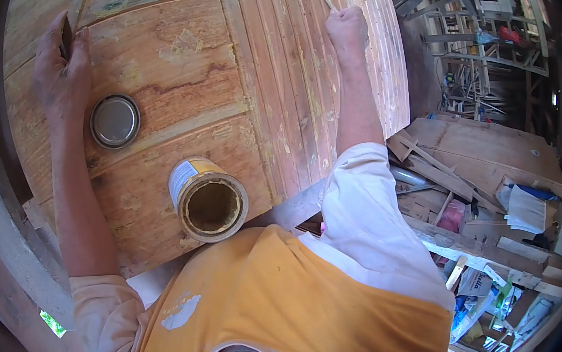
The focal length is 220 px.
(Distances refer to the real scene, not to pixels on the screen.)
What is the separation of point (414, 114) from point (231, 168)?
286.1cm

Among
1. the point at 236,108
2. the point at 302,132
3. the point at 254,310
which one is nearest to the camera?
the point at 254,310

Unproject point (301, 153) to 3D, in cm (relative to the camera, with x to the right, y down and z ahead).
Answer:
(4.1, -4.4, 41.4)

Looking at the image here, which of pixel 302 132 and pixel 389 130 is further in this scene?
pixel 389 130

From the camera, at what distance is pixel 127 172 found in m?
0.247

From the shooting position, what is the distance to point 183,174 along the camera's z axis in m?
0.238

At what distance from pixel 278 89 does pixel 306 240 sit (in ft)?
0.812

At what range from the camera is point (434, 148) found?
1.523m

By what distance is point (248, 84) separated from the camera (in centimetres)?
31.5

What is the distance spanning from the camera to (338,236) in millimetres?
264

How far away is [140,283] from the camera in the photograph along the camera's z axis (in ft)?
1.267

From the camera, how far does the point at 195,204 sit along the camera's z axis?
290 millimetres

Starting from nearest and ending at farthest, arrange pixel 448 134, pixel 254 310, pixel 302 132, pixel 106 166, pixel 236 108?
pixel 254 310 → pixel 106 166 → pixel 236 108 → pixel 302 132 → pixel 448 134

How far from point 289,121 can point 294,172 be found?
0.327 feet

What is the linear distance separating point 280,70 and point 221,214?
0.255m

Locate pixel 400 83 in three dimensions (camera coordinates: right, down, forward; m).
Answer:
(0.400, -0.297, 0.582)

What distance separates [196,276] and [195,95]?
0.880ft

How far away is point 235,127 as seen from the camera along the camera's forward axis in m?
0.326

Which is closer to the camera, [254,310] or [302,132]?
[254,310]

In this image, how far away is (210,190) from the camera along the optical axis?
1.022ft

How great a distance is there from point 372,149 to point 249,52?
251mm

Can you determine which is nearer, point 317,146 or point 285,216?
point 317,146

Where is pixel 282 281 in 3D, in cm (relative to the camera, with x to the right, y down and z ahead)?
(0.3, 11.2, 20.9)
